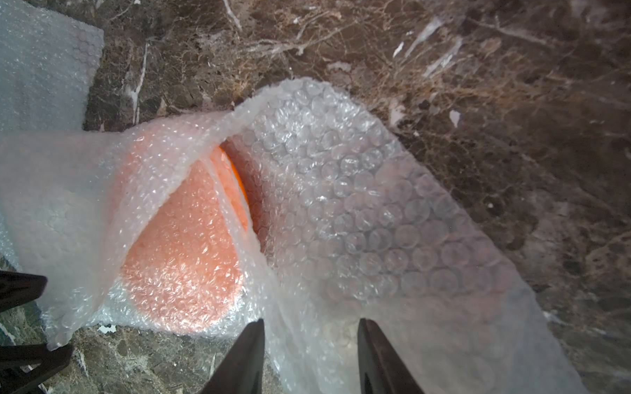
(1) Of the spot at (531, 324) and the spot at (91, 108), which lies nearer to the camera?
Solution: the spot at (531, 324)
(2) Which one is farther, camera-wise: the spot at (87, 128) or the spot at (487, 44)?
Solution: the spot at (87, 128)
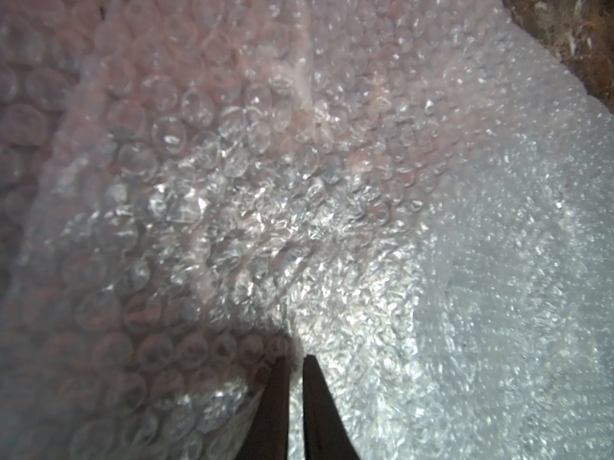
(3) Of the spot at (431, 199) and the spot at (252, 291), which lies nearer to the camera?
Solution: the spot at (252, 291)
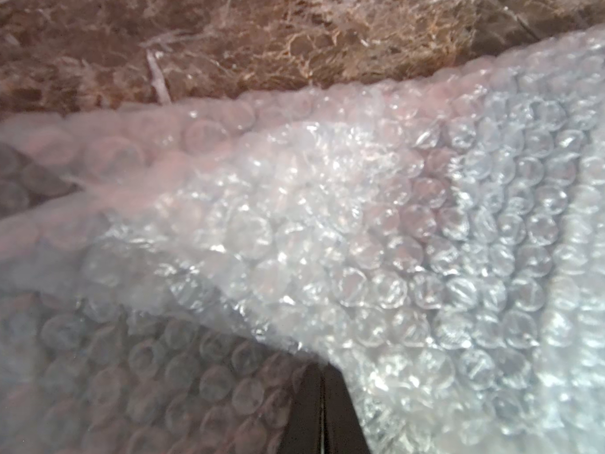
(4) Of the spot at (480, 41) and the spot at (262, 349), which lies nearer to the camera?
Solution: the spot at (262, 349)
